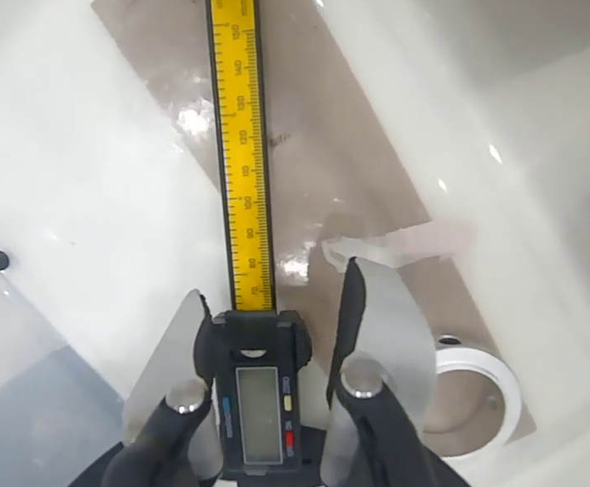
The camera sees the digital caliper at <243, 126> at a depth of 13cm.
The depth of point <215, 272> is 14cm.
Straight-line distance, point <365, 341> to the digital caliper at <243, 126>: 7cm.
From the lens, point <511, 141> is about 14cm away.
